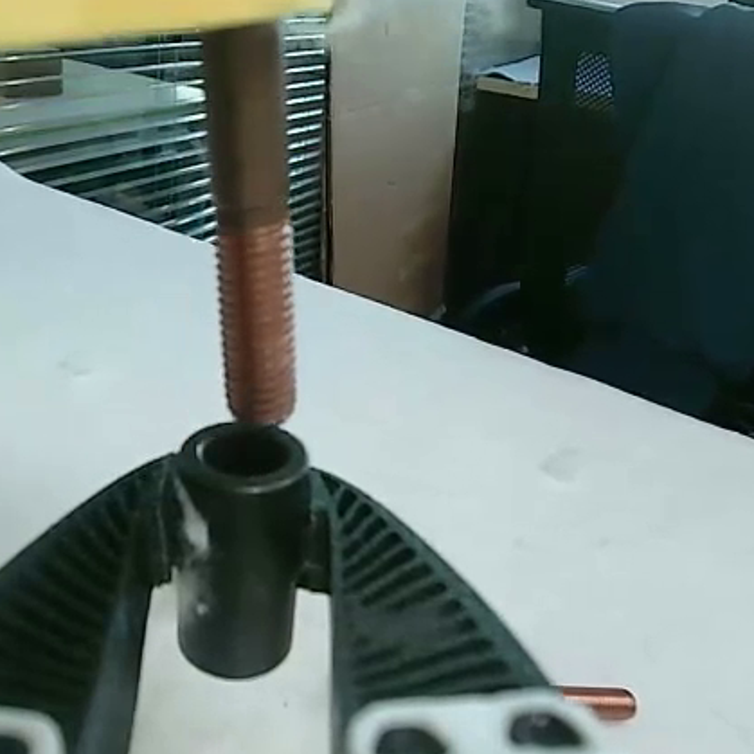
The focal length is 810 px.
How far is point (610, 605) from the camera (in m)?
0.299
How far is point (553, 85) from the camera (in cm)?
55.2
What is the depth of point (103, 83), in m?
0.925
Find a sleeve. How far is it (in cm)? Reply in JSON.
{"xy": [243, 569], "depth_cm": 12.1}
